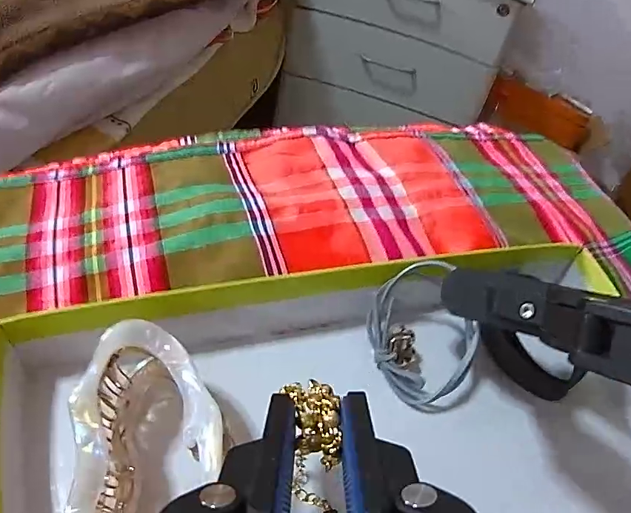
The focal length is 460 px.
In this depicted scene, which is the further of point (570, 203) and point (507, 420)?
point (570, 203)

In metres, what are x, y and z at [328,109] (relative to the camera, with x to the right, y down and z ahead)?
(0.025, -0.290, 0.868)

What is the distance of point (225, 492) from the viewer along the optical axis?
76 millimetres

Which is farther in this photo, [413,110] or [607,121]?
[607,121]

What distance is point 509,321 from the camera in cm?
14.9

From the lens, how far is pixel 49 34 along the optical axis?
0.348 meters

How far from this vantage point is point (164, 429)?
0.484ft

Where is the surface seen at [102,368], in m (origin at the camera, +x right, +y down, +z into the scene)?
(-0.062, 0.032, 0.120)

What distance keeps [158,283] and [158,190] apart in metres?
0.056

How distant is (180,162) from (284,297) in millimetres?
114

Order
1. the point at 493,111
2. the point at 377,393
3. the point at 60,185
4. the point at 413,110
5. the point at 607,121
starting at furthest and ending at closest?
the point at 607,121 → the point at 493,111 → the point at 413,110 → the point at 60,185 → the point at 377,393

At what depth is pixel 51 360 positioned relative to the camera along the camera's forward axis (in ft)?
0.486

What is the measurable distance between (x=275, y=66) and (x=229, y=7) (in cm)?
23.4

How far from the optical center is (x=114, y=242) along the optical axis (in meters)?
0.194

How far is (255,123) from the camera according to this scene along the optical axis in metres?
0.920

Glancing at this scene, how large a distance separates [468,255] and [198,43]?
1.640 feet

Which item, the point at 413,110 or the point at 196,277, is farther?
the point at 413,110

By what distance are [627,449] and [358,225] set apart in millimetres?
182

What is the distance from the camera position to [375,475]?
0.269 feet

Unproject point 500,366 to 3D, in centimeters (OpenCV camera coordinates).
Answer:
(8.4, 4.9, 19.1)

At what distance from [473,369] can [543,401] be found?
0.129ft

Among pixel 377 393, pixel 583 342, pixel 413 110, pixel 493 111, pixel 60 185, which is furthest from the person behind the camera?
pixel 493 111

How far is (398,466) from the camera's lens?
8.5 centimetres
